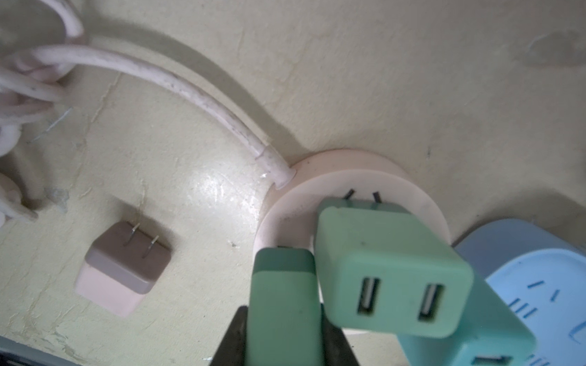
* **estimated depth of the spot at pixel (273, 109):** 5 in.
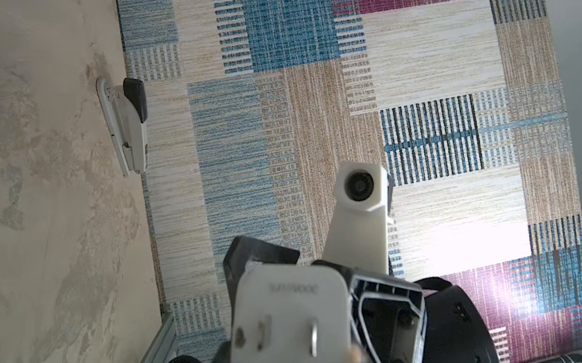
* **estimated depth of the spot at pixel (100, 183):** 18 in.
